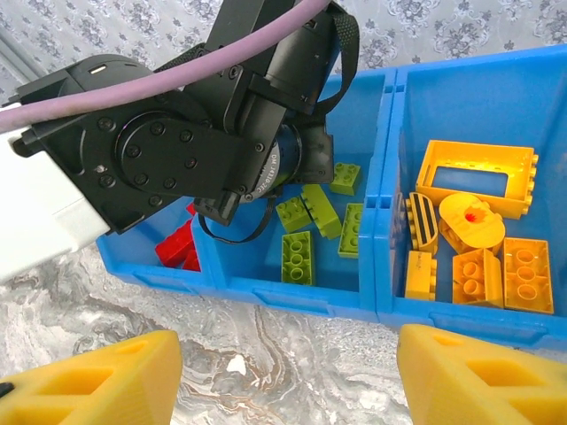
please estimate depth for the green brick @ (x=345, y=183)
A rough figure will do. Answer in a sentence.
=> Seen from the camera, the green brick @ (x=345, y=183) lies at a depth of 400 mm.
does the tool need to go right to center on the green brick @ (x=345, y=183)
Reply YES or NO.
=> YES
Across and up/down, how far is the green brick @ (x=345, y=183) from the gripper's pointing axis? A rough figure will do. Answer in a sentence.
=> The sideways and vertical offset from the gripper's axis to the green brick @ (x=345, y=183) is 71 mm to the right and 68 mm down.
